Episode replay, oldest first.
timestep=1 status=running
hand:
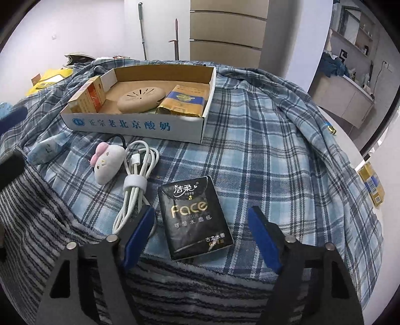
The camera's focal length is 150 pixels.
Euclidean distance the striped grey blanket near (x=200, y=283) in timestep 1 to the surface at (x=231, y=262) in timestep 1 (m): 0.040
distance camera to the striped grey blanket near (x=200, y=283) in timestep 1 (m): 0.079
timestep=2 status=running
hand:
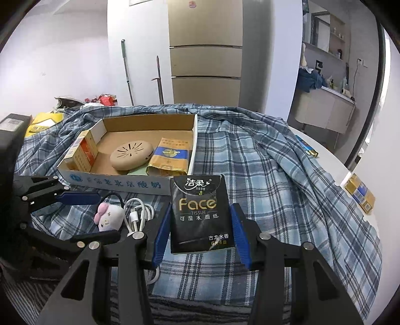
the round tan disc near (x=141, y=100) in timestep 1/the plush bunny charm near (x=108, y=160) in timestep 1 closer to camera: plush bunny charm
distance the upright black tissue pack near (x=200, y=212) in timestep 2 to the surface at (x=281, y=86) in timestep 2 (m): 1.305
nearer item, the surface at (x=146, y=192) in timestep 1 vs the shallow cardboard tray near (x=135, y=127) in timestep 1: surface at (x=146, y=192) in timestep 1
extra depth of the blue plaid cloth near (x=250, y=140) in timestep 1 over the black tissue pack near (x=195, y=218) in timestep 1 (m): 0.084
